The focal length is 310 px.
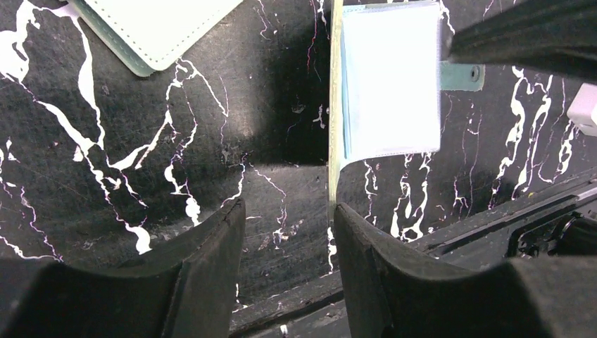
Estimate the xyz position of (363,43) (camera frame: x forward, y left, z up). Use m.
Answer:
(0.183, -0.043, 0.078)

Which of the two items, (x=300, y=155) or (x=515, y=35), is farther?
(x=300, y=155)

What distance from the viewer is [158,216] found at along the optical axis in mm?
180

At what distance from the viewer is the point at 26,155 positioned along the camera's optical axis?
14.6 centimetres

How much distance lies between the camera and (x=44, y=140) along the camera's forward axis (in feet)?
0.481

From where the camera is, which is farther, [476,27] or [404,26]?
[404,26]

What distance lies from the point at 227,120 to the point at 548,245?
442 millimetres

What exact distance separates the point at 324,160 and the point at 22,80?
0.170 m

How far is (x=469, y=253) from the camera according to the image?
13.38 inches

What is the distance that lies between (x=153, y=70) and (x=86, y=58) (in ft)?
0.106

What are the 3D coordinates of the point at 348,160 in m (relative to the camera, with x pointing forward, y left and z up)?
(0.208, -0.038, 0.008)

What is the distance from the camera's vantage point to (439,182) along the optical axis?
27.6cm

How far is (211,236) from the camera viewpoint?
9.7 centimetres

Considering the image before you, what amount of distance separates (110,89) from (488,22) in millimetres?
176

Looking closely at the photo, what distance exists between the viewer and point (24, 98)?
0.139 metres

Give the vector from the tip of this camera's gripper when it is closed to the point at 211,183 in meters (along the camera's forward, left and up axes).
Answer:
(0.038, 0.048, 0.011)

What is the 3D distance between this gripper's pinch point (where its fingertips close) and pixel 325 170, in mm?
77

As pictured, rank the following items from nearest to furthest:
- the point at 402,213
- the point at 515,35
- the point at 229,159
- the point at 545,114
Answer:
the point at 515,35 < the point at 229,159 < the point at 402,213 < the point at 545,114

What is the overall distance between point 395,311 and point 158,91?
153 mm

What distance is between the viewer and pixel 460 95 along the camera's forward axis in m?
0.254

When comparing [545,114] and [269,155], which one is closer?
[269,155]

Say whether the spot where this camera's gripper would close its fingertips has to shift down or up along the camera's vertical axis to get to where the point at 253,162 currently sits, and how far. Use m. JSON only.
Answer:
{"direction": "up", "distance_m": 0.024}

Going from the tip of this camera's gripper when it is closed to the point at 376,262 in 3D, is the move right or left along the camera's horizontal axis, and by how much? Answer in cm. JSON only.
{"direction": "right", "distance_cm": 2.4}

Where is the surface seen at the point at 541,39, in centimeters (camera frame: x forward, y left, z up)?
(11.2, -9.2, 4.9)

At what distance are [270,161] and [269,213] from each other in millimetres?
38

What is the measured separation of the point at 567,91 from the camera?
31.6 cm

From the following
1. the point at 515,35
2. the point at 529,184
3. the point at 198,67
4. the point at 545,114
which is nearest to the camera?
the point at 515,35
